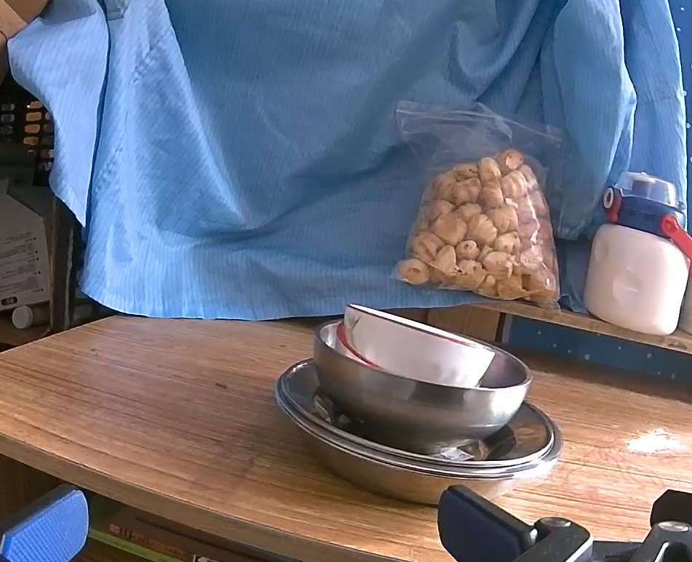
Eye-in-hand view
**How far is the spot at (155, 182) located from the spot at (308, 3), in m?**
0.242

**Verify: the spot at (121, 28) has smaller depth from the camera than the spot at (603, 183).**
Yes

**Can you tell if the spot at (308, 3) is closer to the camera than the spot at (471, 102)?**
Yes

**Give an estimate of the distance between the spot at (121, 28) and the spot at (422, 24). Use m.**
0.303

**Tell me if the spot at (635, 382) is nearer to the camera than 1 metre.**
Yes

**the depth at the spot at (422, 24), in m?**
0.533

